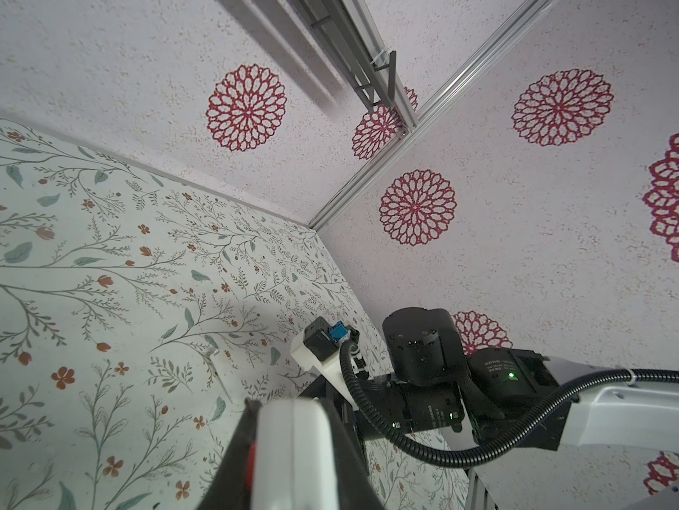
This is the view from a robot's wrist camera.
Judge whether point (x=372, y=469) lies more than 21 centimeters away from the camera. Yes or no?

Yes

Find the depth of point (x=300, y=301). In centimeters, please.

58.3 centimeters

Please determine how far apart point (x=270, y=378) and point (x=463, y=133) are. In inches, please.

30.6 inches

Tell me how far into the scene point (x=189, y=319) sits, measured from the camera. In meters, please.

0.341 meters

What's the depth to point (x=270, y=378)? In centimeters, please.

39.4 centimeters

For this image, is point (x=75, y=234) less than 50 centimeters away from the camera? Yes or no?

Yes

